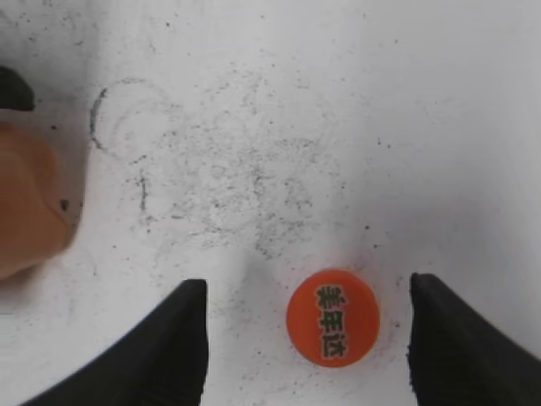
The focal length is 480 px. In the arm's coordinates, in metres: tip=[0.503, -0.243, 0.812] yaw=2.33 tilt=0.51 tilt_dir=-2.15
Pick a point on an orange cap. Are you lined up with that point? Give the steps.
Orange cap: pixel (331, 318)
Where the gripper would land: (318, 304)
Offset right in the picture ≈ 0.004 m
Offset up in the picture ≈ -0.004 m
Picture right, in the arm's axes = (cos(yaw), sin(yaw)) = (cos(2.33), sin(2.33)) = (-0.688, 0.725)
Picture up, in the arm's axes = (-sin(yaw), cos(yaw)) = (-0.725, -0.688)
Move = offset right · picture right + offset up · picture up = 0.004 · (-0.688, 0.725) + (-0.004) · (-0.725, -0.688) = (0.000, 0.006) m
Goal = tip + move = (0.503, -0.243) + (0.000, 0.006) = (0.503, -0.237) m
Distance to move = √(0.000² + 0.006²) = 0.006 m
Lined up (within 0.02 m)? 0.006 < 0.02, so yes
